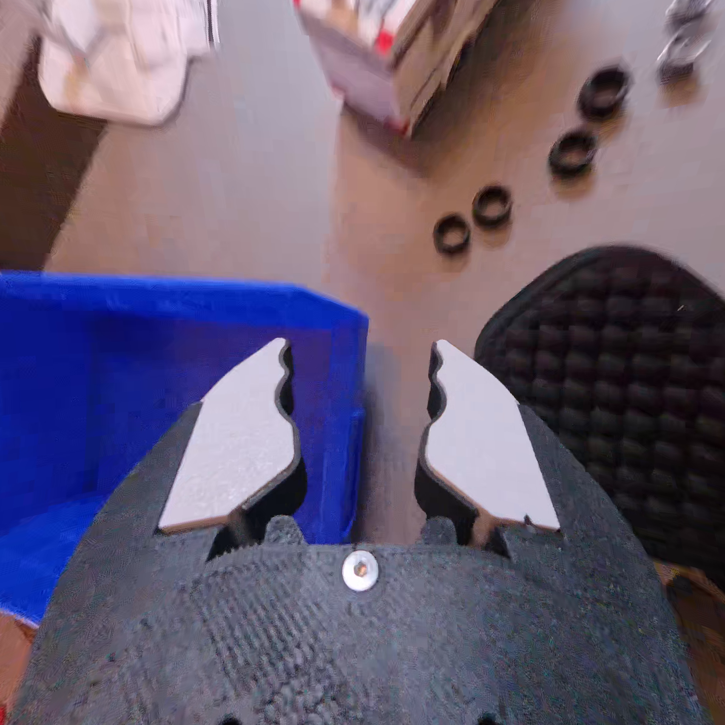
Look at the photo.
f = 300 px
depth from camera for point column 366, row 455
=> 0.231 m
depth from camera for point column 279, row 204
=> 0.241 m
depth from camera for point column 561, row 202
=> 0.190 m
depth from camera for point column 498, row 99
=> 0.197 m
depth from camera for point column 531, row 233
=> 0.195 m
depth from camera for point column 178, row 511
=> 0.062 m
